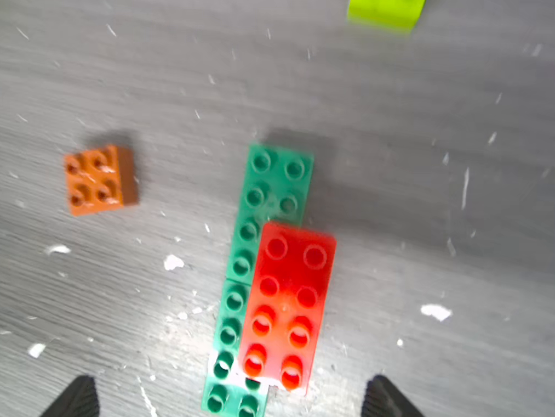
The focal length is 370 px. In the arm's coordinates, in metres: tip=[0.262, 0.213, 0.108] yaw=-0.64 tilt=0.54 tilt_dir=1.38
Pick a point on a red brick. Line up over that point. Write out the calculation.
Red brick: at (290, 300)
Spot straight below the gripper: (276, 312)
Error right in the picture ≈ 0.006 m
Error up in the picture ≈ 0.004 m
Picture right, in the arm's axes = (cos(yaw), sin(yaw)) = (cos(-0.64), sin(-0.64)) = (0.802, -0.597)
Picture up, in the arm's axes = (-sin(yaw), cos(yaw)) = (0.597, 0.802)
Move = error right * picture right + error up * picture up = 0.006 * (0.802, -0.597) + 0.004 * (0.597, 0.802) = (0.007, 0.000) m
New position = tip + move = (0.262, 0.213) + (0.007, 0.000) = (0.269, 0.213) m
Distance to move = sqrt(0.007^2 + 0.000^2) = 0.007 m
Already lined up (within 0.02 m)? 0.007 < 0.02, so yes
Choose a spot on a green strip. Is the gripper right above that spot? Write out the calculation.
Green strip: at (270, 186)
Spot straight below the gripper: (276, 312)
Error right in the picture ≈ -0.006 m
Error up in the picture ≈ 0.050 m
Picture right, in the arm's axes = (cos(yaw), sin(yaw)) = (cos(-0.64), sin(-0.64)) = (0.802, -0.597)
Picture up, in the arm's axes = (-sin(yaw), cos(yaw)) = (0.597, 0.802)
Move = error right * picture right + error up * picture up = -0.006 * (0.802, -0.597) + 0.050 * (0.597, 0.802) = (0.025, 0.044) m
New position = tip + move = (0.262, 0.213) + (0.025, 0.044) = (0.287, 0.257) m
Distance to move = sqrt(0.025^2 + 0.044^2) = 0.051 m
Lined up (within 0.02 m)? 0.051 >= 0.02, so no
